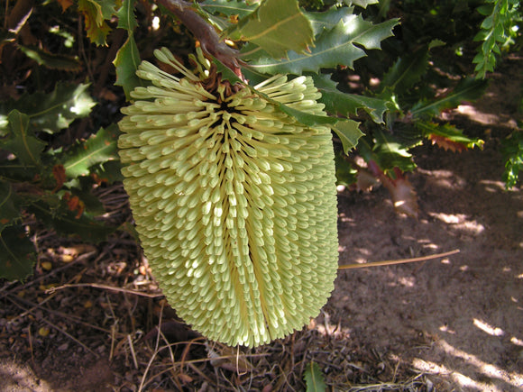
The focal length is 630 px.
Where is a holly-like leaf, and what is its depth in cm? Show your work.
Location: (328, 48)
Opposite edges: (254, 69), (397, 22)
Size in pixels = sqrt((397 - 254)**2 + (69 - 22)**2) = 151 px
True size ~ 6.5 cm
Depth = focal length * true size / size in pixels = 630 * 6.5 / 151 = 27.1 cm
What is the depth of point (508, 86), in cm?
48.7
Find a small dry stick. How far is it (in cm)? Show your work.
Location: (399, 260)
Opposite edges: (338, 268), (459, 251)
Size in pixels = sqrt((459 - 338)**2 + (268 - 251)**2) = 122 px
True size ~ 7.3 cm
Depth = focal length * true size / size in pixels = 630 * 7.3 / 122 = 37.7 cm
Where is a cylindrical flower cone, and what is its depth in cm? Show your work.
Location: (232, 199)
Opposite edges: (164, 48), (280, 337)
Size in pixels = sqrt((280 - 164)**2 + (337 - 48)**2) = 311 px
True size ~ 12.8 cm
Depth = focal length * true size / size in pixels = 630 * 12.8 / 311 = 25.9 cm
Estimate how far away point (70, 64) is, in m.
0.377
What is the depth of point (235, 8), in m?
0.274
